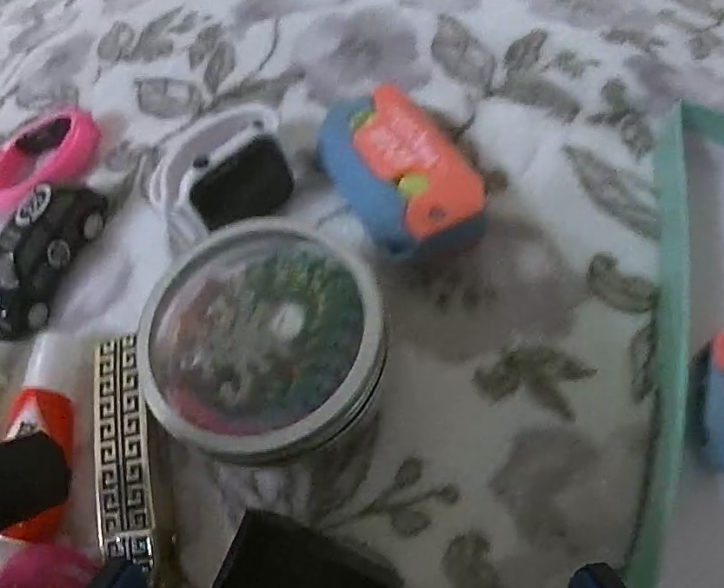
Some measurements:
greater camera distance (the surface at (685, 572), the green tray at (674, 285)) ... green tray at (674, 285)
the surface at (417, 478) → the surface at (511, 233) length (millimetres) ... 90
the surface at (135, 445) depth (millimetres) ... 145
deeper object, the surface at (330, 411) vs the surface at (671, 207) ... surface at (671, 207)
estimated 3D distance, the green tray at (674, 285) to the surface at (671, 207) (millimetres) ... 33
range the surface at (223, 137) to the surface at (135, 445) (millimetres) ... 126
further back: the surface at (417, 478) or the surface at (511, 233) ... surface at (511, 233)
